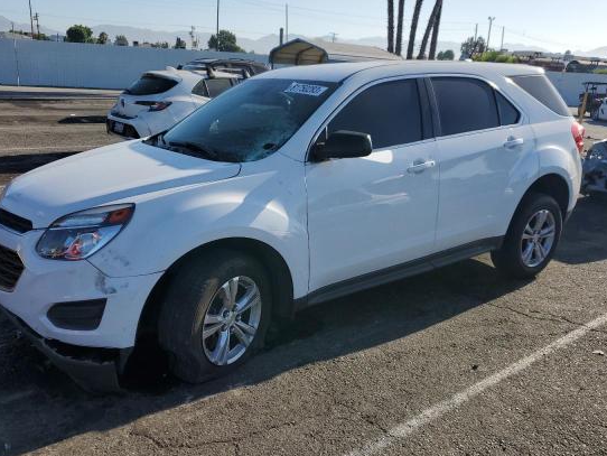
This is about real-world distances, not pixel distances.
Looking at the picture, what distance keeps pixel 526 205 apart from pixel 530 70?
52.3 inches

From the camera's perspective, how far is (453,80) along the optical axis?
189 inches

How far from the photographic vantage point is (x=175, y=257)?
3.24 m

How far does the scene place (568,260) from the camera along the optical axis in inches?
251

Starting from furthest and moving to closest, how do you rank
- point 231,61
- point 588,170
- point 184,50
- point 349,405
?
point 184,50 > point 231,61 > point 588,170 > point 349,405

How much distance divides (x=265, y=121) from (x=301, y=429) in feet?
6.86

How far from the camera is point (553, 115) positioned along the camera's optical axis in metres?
5.49

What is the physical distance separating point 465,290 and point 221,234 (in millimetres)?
2747

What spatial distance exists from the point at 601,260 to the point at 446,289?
7.35 feet

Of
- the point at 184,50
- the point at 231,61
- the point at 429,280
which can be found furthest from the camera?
the point at 184,50

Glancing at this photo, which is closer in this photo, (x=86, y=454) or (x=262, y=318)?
(x=86, y=454)

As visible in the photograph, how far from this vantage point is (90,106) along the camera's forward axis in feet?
65.9

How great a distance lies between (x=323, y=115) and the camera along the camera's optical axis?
13.1ft

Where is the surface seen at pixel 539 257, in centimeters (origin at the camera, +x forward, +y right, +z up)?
(557, 219, -27)

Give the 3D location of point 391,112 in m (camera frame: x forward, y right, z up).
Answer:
(4.36, 0.64, 0.84)

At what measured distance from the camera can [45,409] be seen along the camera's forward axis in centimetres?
327

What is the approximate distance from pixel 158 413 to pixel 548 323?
121 inches

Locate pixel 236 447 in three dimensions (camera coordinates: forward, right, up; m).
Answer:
(3.04, -0.34, -1.12)

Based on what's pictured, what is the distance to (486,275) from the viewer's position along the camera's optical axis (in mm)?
5715

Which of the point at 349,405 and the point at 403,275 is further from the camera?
the point at 403,275

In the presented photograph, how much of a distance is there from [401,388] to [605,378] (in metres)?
1.39

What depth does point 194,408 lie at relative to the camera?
336 cm

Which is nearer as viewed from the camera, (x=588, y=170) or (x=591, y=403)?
(x=591, y=403)
